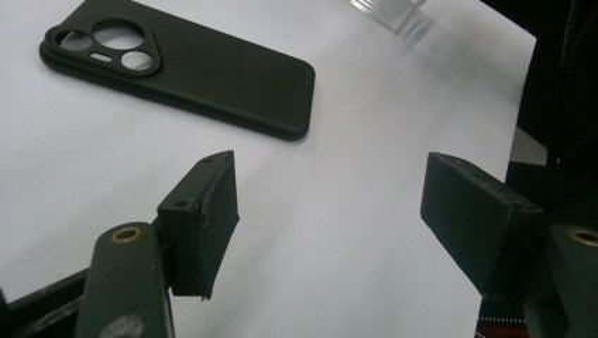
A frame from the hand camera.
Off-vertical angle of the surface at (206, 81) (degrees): 89
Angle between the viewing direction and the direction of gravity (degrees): 36
